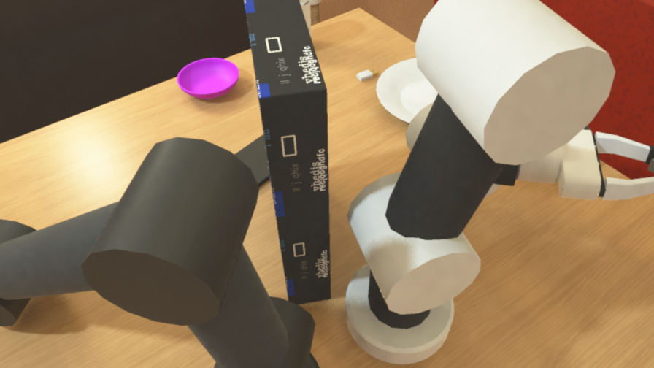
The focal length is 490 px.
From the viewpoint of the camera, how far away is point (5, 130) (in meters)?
1.056

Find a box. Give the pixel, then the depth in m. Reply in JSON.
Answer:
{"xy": [294, 142], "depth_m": 0.396}

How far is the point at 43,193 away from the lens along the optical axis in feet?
2.339

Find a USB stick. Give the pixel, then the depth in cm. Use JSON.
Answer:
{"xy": [366, 74], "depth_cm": 88.3}

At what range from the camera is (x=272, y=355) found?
1.295ft

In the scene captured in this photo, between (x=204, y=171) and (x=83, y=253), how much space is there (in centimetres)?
11.3

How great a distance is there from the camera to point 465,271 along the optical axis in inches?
17.26

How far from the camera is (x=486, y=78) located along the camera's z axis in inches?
11.85

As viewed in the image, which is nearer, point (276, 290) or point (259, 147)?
point (276, 290)

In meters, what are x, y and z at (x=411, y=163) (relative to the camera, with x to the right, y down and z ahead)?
(0.068, -0.016, 0.399)

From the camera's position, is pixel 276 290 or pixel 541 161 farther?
pixel 276 290

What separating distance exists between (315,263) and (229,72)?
48.8 centimetres

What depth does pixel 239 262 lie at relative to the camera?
0.326 metres

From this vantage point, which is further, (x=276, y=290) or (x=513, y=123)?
(x=276, y=290)

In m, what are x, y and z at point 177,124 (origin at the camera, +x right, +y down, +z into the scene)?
(-0.247, -0.098, 0.812)

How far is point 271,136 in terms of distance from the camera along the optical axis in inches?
15.25

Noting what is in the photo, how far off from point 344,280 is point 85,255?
1.107 feet

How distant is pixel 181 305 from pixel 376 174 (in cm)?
47.3

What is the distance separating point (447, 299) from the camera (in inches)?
18.37

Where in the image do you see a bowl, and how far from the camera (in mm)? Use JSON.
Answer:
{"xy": [208, 78], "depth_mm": 892}
